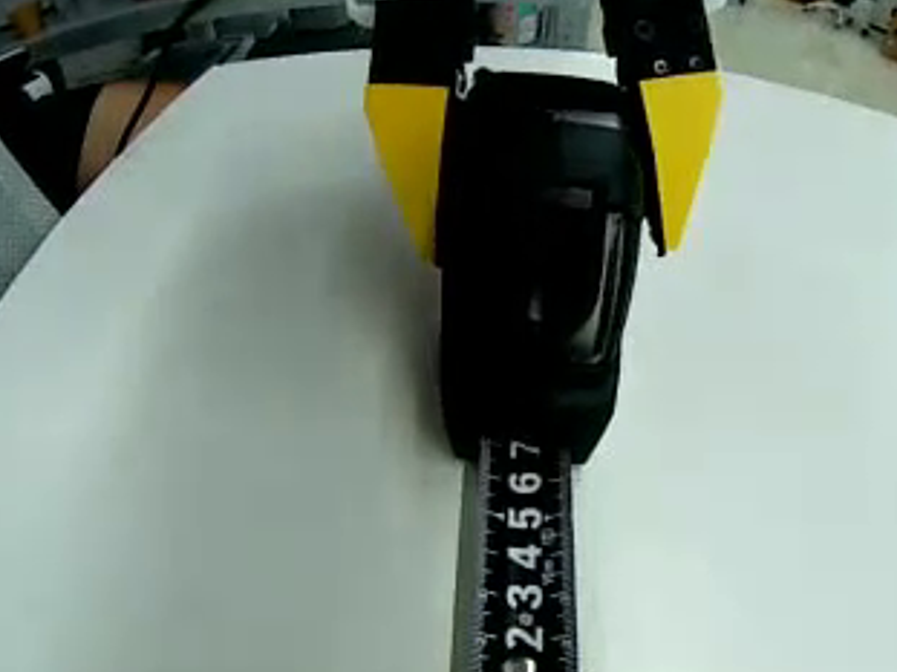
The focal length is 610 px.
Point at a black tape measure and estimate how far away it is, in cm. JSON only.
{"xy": [520, 647], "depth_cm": 12.3}
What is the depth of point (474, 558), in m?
0.134
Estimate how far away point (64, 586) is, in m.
0.127
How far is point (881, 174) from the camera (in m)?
0.313
